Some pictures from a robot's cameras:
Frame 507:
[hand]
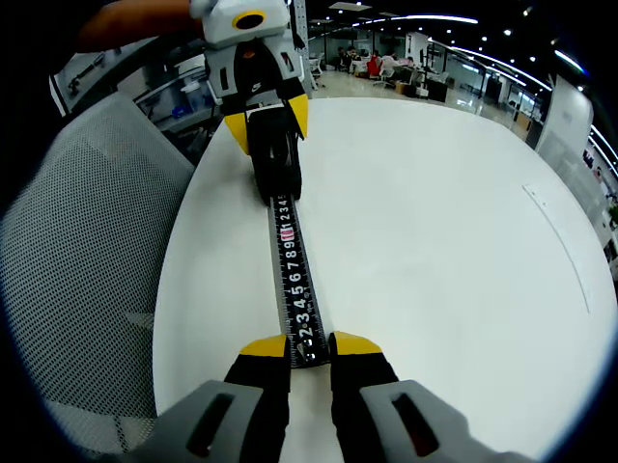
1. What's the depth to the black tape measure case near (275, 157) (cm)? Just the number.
17.2
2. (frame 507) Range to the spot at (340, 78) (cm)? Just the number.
401.2
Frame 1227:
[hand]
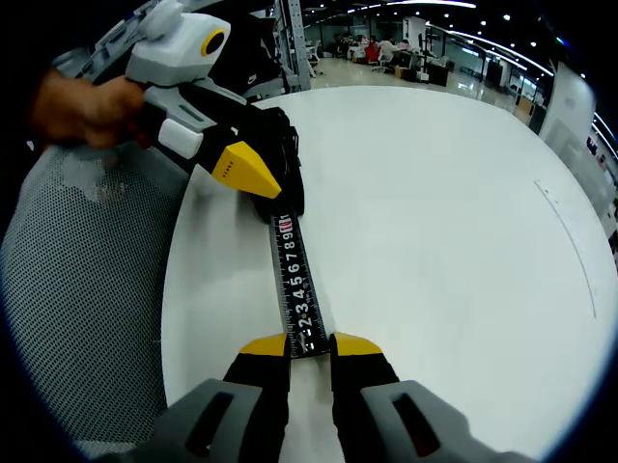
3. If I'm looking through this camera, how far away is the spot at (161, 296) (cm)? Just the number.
17.4
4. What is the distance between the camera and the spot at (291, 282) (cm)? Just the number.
13.2
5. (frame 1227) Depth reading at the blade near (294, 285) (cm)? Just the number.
13.1
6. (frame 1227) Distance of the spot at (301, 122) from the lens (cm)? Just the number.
30.3
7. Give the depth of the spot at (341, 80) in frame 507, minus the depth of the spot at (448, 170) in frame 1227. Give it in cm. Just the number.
361.8
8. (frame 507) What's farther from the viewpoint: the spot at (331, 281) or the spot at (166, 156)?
spot at (166, 156)
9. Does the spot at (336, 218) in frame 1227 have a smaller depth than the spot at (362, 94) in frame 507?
Yes.
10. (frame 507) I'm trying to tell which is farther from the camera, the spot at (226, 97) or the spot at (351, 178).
spot at (351, 178)
